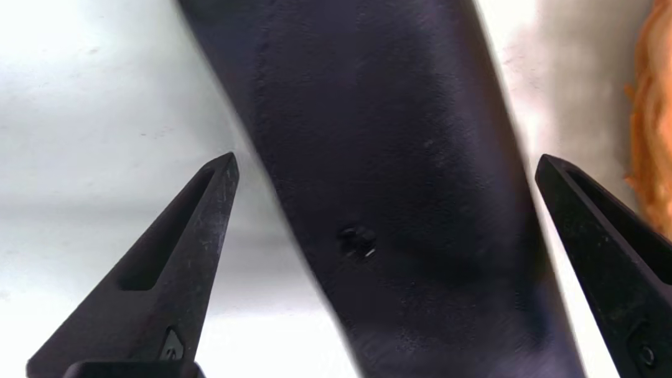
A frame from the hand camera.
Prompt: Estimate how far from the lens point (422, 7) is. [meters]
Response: Close to 0.078 meters.

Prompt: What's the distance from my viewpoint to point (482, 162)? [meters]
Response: Approximately 0.088 meters.

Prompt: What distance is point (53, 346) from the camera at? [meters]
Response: About 0.066 meters.

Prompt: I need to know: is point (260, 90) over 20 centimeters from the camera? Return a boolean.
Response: False

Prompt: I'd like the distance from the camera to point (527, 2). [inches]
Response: About 4.7 inches.

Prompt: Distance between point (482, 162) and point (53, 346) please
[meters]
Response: 0.086 meters or so.

